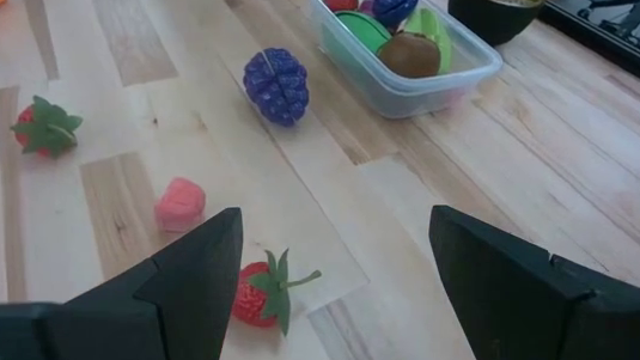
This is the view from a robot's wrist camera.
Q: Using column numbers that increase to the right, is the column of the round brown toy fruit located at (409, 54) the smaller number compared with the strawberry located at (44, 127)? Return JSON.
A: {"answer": "no"}
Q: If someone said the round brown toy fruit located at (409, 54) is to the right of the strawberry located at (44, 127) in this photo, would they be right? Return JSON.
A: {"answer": "yes"}
